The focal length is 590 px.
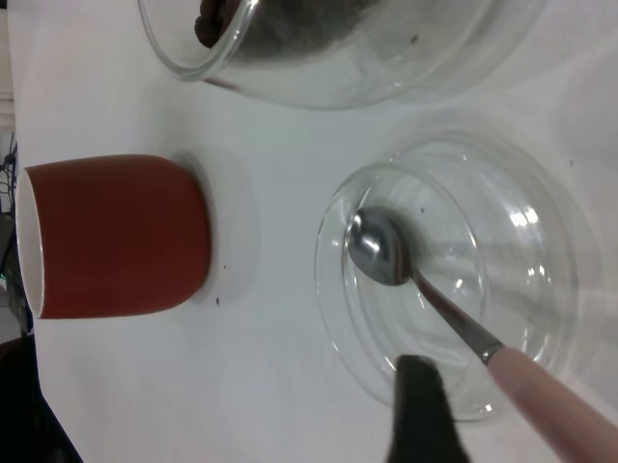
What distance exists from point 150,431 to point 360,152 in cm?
34.3

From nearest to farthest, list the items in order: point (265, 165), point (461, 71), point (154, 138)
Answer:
point (461, 71) < point (265, 165) < point (154, 138)

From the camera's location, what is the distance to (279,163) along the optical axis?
0.27 metres

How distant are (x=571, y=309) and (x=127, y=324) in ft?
1.32

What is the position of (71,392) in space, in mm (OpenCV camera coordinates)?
(-277, 186, 709)

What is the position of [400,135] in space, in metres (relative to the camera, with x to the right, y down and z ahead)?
(0.033, -0.035, 0.201)

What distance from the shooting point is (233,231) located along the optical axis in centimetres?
31.3

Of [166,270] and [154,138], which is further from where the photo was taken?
[154,138]

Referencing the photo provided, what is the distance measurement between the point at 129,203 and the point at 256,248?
69mm

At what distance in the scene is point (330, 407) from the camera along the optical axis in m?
0.25

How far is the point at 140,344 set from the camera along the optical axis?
468 mm

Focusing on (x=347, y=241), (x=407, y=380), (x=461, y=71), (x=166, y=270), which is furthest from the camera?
(x=166, y=270)

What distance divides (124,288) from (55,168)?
7.0 centimetres

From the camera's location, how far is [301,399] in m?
0.27

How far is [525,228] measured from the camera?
0.16m

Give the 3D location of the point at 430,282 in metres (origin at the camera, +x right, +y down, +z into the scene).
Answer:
(0.042, 0.015, 0.196)

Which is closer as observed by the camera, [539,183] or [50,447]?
[539,183]

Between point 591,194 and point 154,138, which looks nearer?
point 591,194

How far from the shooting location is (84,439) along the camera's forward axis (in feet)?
2.23

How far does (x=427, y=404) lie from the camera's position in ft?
0.33

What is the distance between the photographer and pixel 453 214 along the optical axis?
18.5cm

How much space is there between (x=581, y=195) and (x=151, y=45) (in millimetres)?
300

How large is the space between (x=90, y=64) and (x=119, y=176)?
240 millimetres
